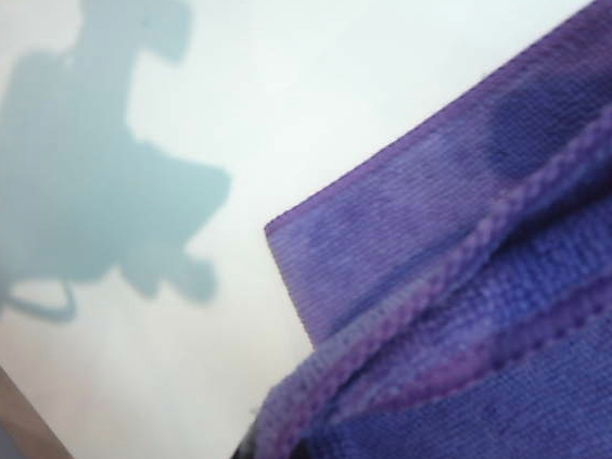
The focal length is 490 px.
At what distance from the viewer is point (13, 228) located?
0.925 ft

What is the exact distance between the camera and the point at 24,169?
27.7 cm

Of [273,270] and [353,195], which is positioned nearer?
[353,195]

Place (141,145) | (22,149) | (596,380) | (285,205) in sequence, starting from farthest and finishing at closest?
(22,149)
(141,145)
(285,205)
(596,380)

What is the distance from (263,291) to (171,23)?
126mm

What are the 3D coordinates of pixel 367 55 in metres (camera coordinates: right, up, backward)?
(0.022, 0.063, -0.177)

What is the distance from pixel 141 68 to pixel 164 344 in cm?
12.7

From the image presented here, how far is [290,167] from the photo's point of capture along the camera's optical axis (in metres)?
0.194

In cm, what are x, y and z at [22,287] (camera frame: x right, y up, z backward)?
(-15.6, -3.2, -27.9)

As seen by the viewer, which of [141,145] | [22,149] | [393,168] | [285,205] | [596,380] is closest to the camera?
[596,380]

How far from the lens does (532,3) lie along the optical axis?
150mm

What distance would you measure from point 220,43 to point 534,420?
181mm

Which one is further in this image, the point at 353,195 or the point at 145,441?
the point at 145,441

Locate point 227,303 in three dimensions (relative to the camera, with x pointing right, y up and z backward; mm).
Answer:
(-33, -31, -210)

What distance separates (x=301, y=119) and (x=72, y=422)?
0.197m

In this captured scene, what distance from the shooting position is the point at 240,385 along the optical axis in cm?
20.7

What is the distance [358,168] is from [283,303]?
2.56 inches

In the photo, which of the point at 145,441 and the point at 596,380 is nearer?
the point at 596,380

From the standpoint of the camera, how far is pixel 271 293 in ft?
0.653

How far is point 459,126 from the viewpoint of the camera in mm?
149

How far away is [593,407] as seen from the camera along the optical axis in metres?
0.134

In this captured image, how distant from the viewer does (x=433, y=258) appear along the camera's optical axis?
0.501 ft

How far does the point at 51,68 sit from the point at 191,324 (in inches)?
6.17
